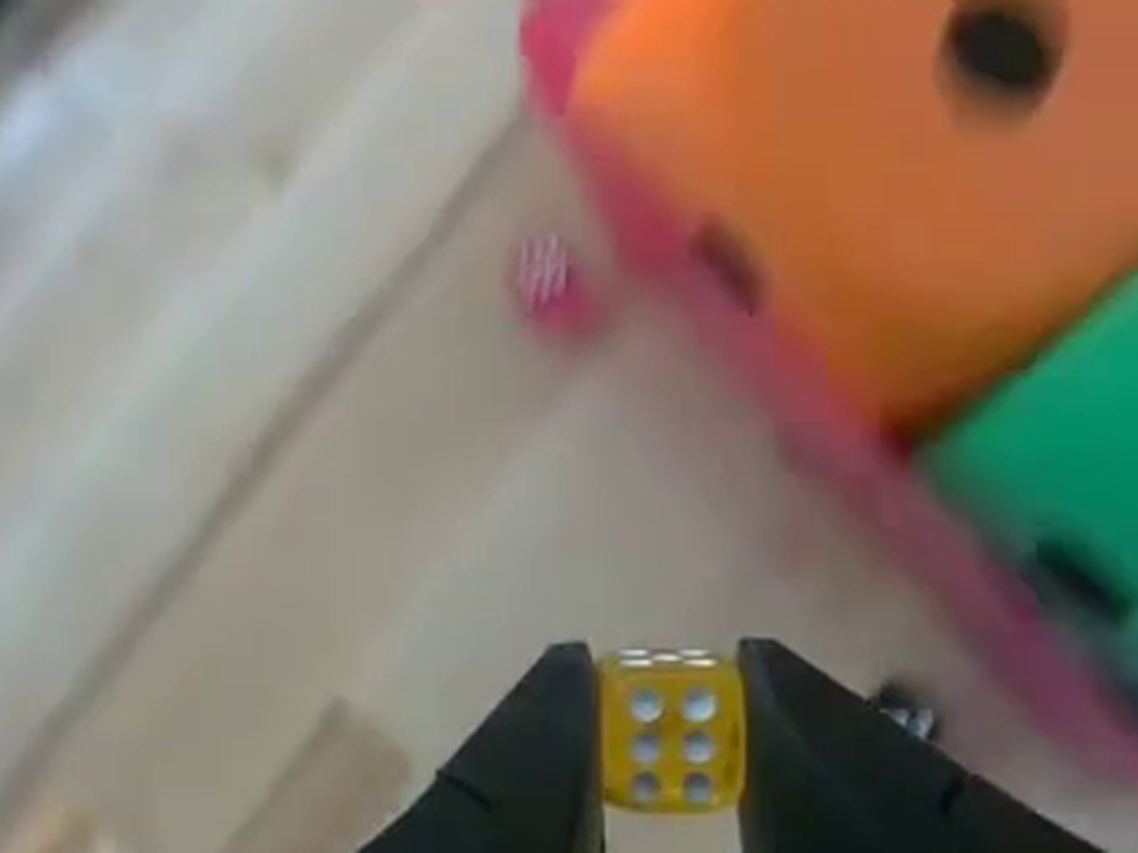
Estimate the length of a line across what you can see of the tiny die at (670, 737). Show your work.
Physical size: about 1.5 cm
Endpoints: (670, 652), (670, 812)
Size in pixels = 812 - 652 = 160 px
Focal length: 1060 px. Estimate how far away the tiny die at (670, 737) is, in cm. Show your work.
Distance from the camera = focal length * physical size / size in pixels = 1060 * 1.5 / 160 = 9.9 cm
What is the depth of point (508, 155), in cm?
24.6
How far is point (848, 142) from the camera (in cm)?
14.1
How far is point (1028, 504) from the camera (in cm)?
14.4
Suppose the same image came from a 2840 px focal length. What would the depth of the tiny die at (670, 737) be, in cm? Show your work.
Distance from the camera = focal length * physical size / size in pixels = 2840 * 1.5 / 160 = 26.6 cm
